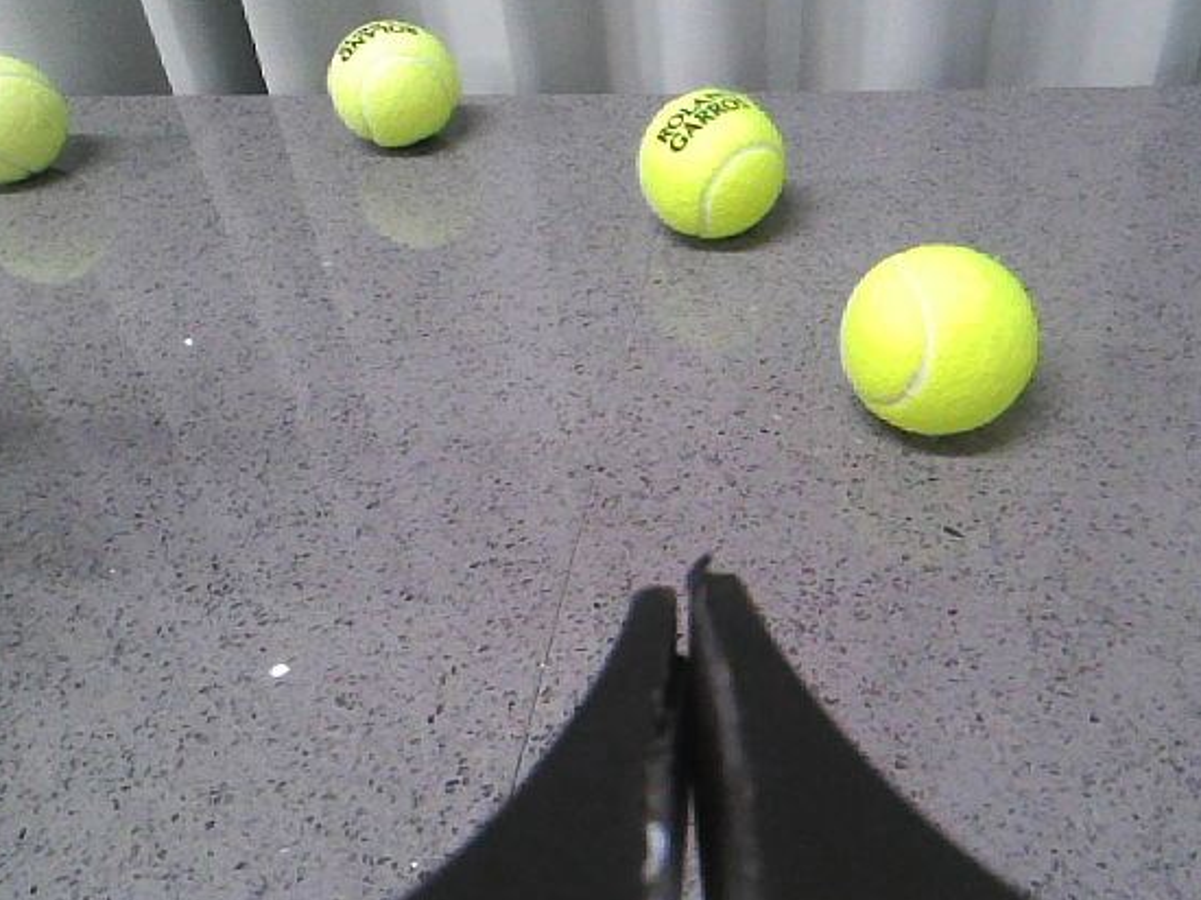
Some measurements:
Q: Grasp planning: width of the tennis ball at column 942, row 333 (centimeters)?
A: 6.5 cm
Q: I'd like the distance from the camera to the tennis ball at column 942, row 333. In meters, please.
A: 0.349 m
